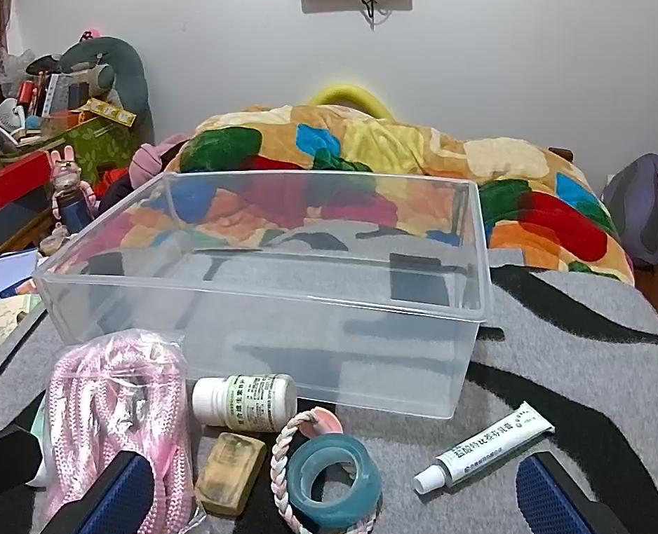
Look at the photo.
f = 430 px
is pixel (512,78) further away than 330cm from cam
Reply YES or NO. NO
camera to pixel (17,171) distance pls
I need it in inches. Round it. 40in
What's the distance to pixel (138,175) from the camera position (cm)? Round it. 101cm
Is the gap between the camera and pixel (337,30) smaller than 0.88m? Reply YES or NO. NO
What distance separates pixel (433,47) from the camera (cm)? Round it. 150cm
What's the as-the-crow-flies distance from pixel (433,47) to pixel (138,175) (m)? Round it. 1.18m
